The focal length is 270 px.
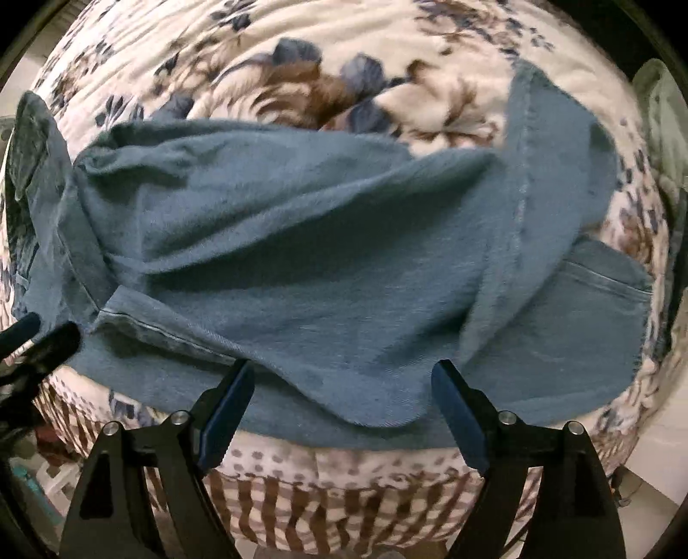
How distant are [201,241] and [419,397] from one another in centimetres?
13.0

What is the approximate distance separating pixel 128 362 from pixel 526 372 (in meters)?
0.246

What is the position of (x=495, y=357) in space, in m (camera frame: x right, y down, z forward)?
(0.082, 0.035, 0.121)

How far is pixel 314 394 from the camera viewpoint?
0.109 metres

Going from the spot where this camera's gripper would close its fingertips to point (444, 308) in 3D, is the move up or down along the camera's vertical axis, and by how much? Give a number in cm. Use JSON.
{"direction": "up", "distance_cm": 2.8}

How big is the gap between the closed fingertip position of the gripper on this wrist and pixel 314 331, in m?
0.023

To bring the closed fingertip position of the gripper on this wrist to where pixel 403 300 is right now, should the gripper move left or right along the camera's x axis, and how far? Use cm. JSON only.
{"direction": "right", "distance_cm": 2.8}

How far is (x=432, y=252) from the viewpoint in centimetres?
11.8

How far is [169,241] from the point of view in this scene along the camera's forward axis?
0.119 m

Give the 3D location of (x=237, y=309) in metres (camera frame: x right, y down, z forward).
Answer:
(-0.051, 0.009, 0.123)

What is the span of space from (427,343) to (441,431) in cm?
5.1

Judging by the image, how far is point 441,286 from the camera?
0.115 metres

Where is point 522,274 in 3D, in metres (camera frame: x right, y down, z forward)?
(0.085, -0.007, 0.103)

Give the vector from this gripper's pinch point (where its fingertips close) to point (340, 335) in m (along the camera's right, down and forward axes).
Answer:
(-0.002, -0.016, -0.007)

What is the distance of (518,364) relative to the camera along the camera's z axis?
12.0 cm

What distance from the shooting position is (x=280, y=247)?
0.391ft

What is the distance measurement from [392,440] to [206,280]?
5.03 inches

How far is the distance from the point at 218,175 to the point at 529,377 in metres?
0.203

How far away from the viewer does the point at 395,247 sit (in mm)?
121

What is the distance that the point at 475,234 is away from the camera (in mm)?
113

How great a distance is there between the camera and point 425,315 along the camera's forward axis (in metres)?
0.116

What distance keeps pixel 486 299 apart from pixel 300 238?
8.9 cm
